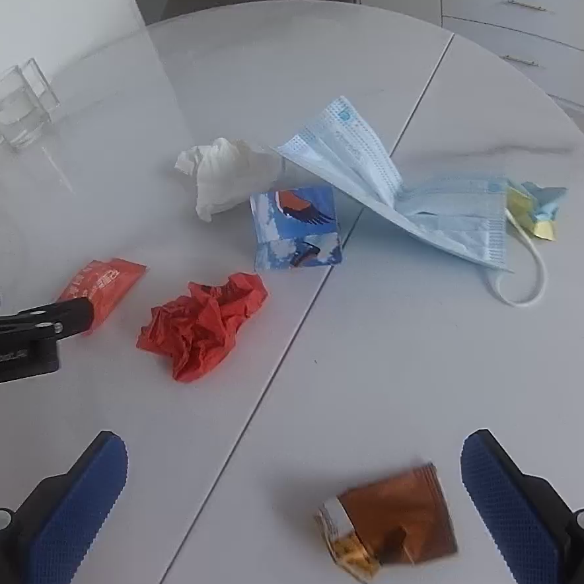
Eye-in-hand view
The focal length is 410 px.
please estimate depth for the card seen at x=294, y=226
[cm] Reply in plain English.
The distance from the camera to the card seen at x=294, y=226 is 24.0 cm.

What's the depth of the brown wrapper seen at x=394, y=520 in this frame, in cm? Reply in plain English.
From the lens, the brown wrapper seen at x=394, y=520 is about 17.0 cm away.

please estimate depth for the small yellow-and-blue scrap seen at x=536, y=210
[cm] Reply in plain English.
The distance from the camera to the small yellow-and-blue scrap seen at x=536, y=210 is 23.9 cm.

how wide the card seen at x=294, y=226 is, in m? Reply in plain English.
To grasp the card seen at x=294, y=226, the gripper must open about 0.050 m.

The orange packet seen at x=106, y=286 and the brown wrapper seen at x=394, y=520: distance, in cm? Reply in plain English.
Measured in 3D, the distance from the orange packet seen at x=106, y=286 to the brown wrapper seen at x=394, y=520 is 24.5 cm.

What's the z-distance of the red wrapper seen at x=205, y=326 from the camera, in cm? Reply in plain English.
The distance from the camera to the red wrapper seen at x=205, y=326 is 21.7 cm.

